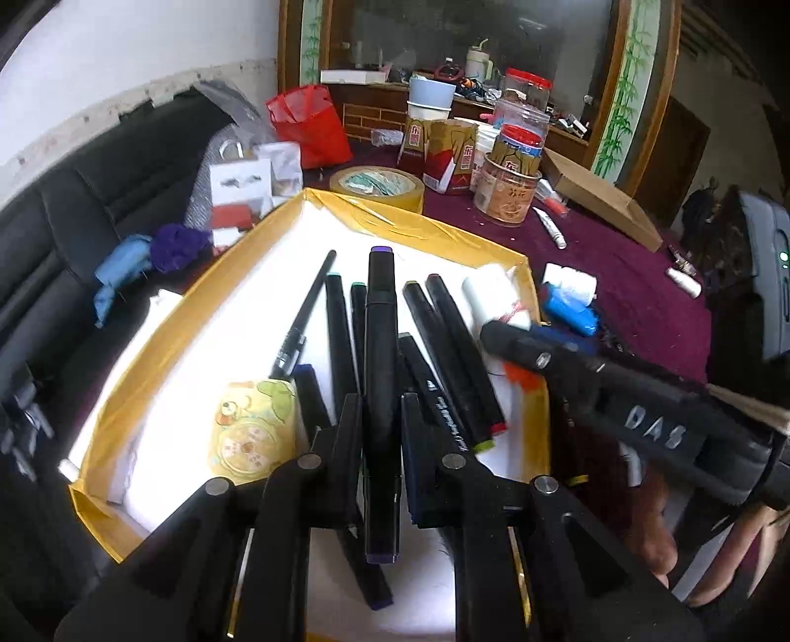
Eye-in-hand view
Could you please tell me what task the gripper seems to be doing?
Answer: Picking up a marker
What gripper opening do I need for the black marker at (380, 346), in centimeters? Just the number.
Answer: 1.4
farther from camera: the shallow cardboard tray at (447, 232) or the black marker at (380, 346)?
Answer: shallow cardboard tray
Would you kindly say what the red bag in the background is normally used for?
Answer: It is normally used for carrying things, such as shopping.
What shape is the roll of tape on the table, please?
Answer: Round, like a ring
